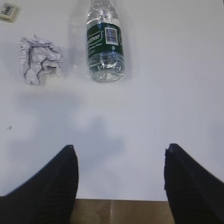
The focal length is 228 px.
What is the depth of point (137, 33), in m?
0.449
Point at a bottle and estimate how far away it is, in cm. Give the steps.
Position in the image: (105, 44)
Endpoints: (86, 41), (122, 40)
Apparent size = √((122 - 86)² + (41 - 40)²) = 36 px
True size ≈ 5.9 cm
Depth = focal length · true size / apparent size = 228 · 5.9 / 36 = 37.4 cm
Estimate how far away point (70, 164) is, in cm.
10.1
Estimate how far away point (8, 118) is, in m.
0.363
